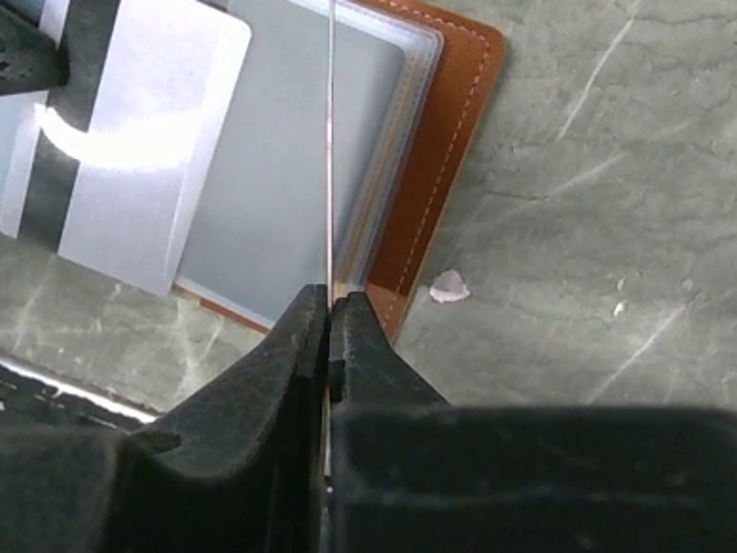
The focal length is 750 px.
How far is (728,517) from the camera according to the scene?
3.2cm

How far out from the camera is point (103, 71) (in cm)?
19.7

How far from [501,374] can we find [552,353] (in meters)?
0.015

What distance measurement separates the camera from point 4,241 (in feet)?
0.809

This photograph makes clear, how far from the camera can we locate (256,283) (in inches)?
8.18

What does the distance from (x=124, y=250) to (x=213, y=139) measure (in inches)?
1.90

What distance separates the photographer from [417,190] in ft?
0.617

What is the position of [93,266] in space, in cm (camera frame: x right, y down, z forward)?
(-8.3, -0.3, 22.4)

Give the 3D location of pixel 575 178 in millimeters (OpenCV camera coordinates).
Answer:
(50, -24, 181)

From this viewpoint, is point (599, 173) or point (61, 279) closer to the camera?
point (599, 173)

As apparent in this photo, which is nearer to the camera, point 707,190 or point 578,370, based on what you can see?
point 707,190

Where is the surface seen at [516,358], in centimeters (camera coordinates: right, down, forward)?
(4.0, 2.2, 20.3)

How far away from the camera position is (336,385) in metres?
0.096

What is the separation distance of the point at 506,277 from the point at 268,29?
0.088 meters

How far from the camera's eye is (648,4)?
0.162 m

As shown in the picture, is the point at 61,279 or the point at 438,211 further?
the point at 61,279

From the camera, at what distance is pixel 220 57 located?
0.613 ft

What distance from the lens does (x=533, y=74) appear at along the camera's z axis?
17.5 cm

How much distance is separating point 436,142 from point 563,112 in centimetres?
3.1

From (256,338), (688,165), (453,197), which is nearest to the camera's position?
(688,165)

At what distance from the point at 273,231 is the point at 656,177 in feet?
0.317

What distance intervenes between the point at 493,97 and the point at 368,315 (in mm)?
78

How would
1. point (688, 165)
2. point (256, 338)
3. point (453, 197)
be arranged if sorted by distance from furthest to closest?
point (256, 338) → point (453, 197) → point (688, 165)
